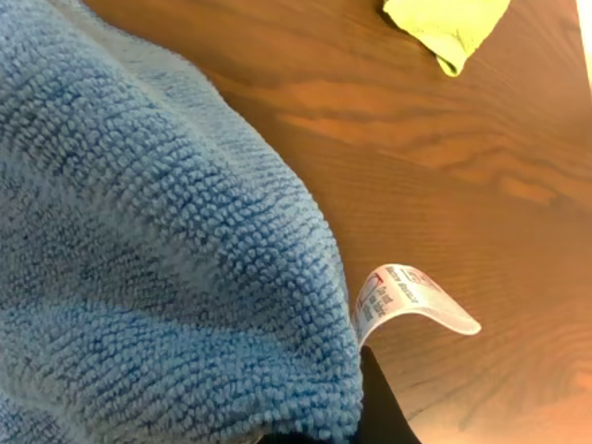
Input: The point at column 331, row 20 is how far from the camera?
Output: 27.5 cm
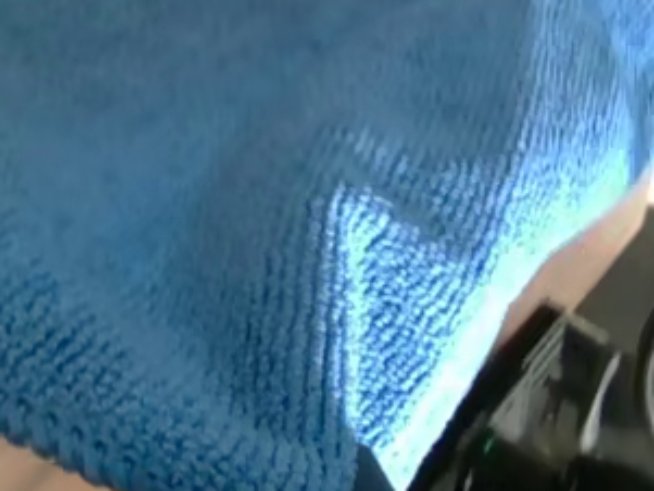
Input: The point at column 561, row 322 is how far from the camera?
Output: 66.9 cm
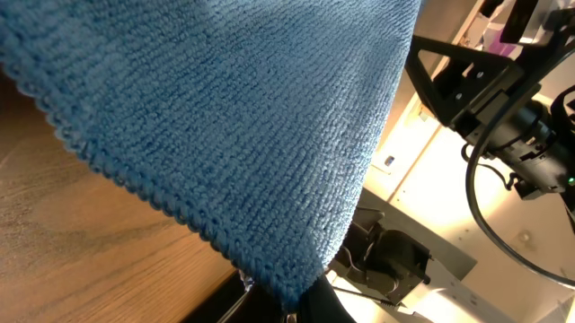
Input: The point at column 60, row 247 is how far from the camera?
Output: 8.8 cm
